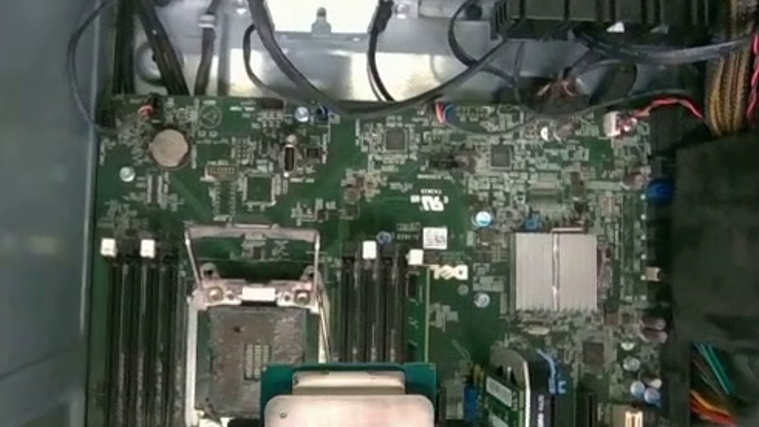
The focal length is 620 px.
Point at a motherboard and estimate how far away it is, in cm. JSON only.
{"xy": [469, 242], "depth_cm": 33.4}
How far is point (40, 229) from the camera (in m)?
0.271
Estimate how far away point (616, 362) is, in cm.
33.1
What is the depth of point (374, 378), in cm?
16.7
